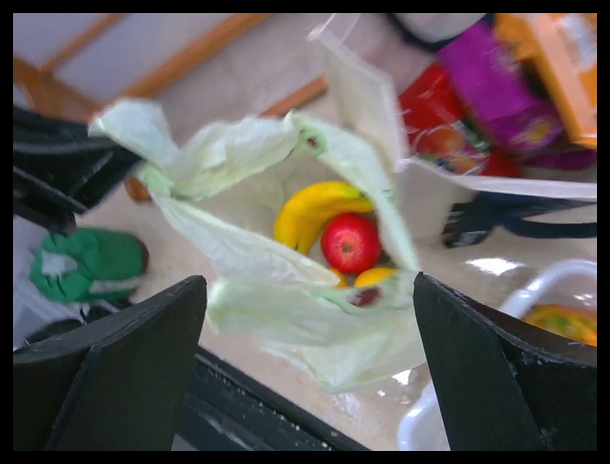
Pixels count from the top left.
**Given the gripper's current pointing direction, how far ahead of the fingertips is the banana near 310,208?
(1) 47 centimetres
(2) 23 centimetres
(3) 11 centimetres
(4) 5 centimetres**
2

